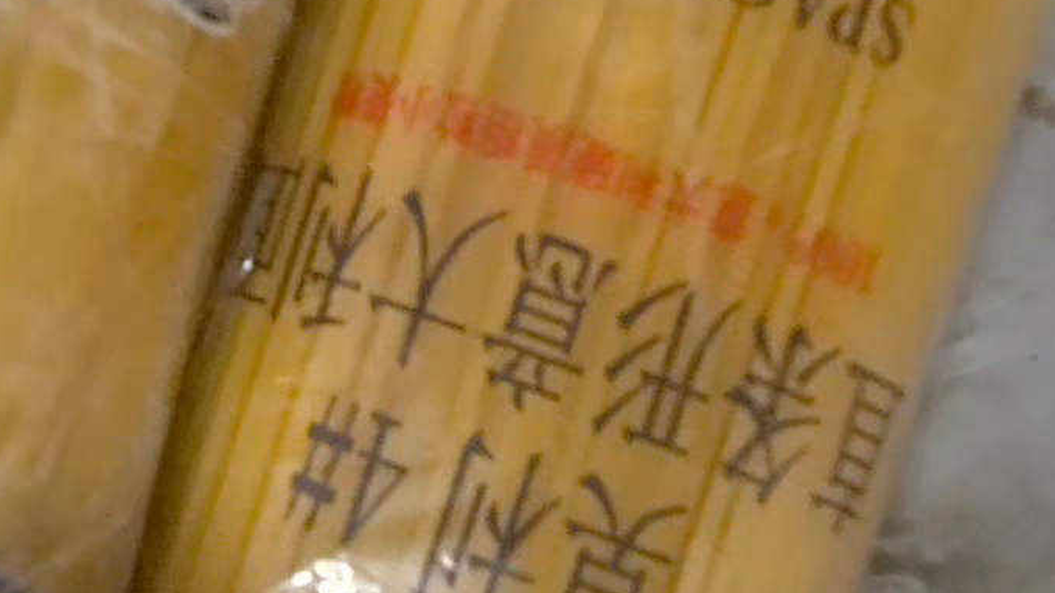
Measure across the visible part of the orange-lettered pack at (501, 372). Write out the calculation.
Actual size ≈ 6.7 cm
Edges: (211, 279), (889, 496)
Apparent size = √((889 - 211)² + (496 - 279)²) = 712 px
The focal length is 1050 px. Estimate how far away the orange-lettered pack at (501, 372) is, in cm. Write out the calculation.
Depth = focal length × actual size / apparent size = 1050 × 6.7 / 712 = 9.9 cm
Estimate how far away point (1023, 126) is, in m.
0.118
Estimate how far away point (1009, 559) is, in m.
0.115
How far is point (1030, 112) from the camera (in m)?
0.118
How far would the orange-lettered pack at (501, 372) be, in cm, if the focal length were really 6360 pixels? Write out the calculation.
Depth = focal length × actual size / apparent size = 6360 × 6.7 / 712 = 59.8 cm
